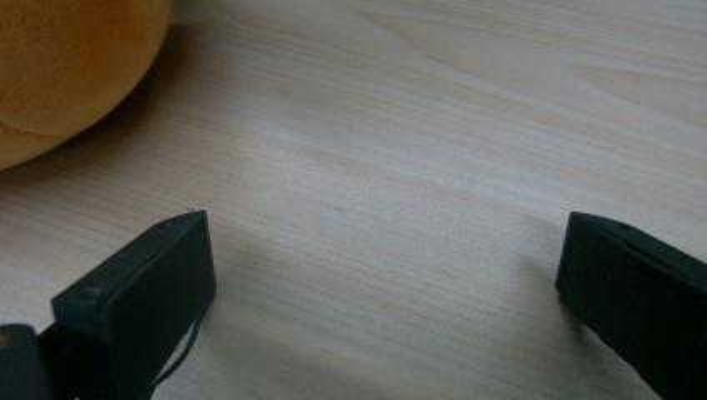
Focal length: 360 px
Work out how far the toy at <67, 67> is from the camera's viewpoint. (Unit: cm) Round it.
The toy at <67, 67> has a depth from the camera of 9 cm.
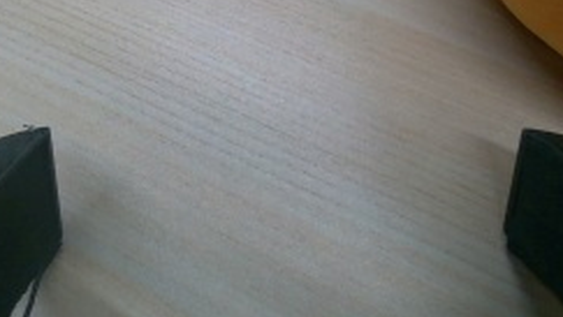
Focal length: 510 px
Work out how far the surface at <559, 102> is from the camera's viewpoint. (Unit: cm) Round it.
The surface at <559, 102> has a depth from the camera of 12 cm.
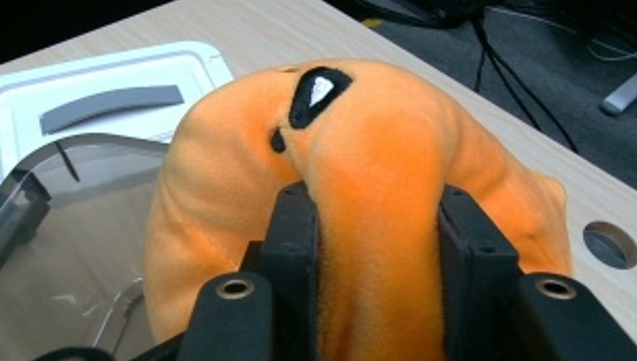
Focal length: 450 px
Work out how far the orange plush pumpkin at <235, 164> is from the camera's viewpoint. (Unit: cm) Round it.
The orange plush pumpkin at <235, 164> has a depth from the camera of 11 cm.
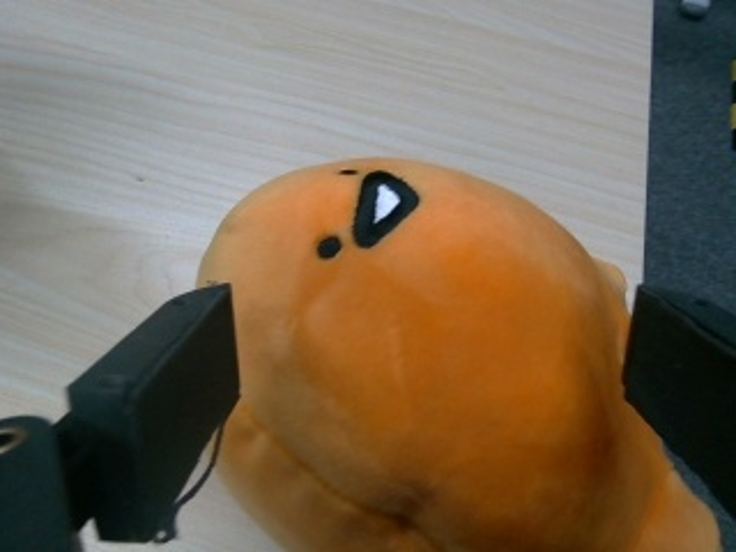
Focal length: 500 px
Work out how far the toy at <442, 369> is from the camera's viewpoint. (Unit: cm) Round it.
The toy at <442, 369> has a depth from the camera of 9 cm.
